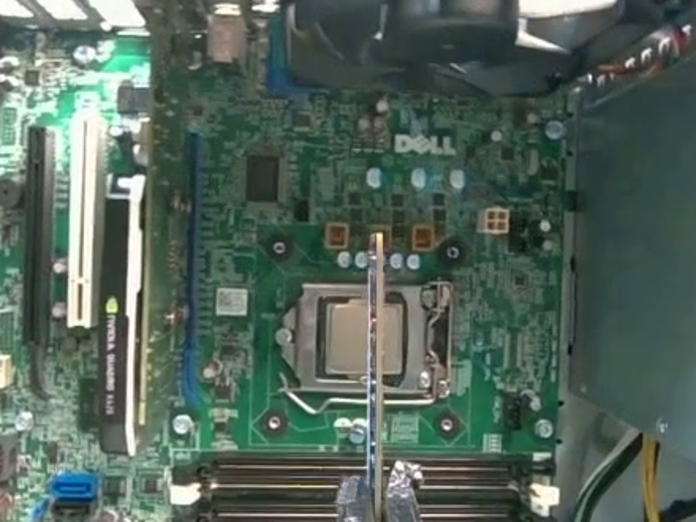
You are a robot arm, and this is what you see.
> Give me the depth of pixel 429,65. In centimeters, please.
Around 21.5cm.
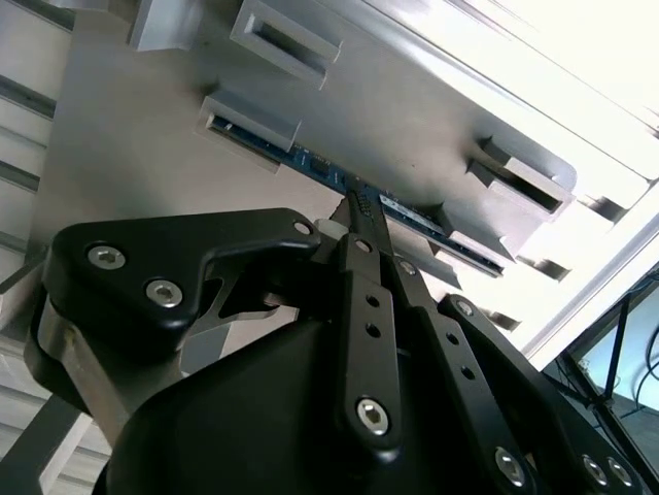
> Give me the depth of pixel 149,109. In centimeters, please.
Around 17.0cm.
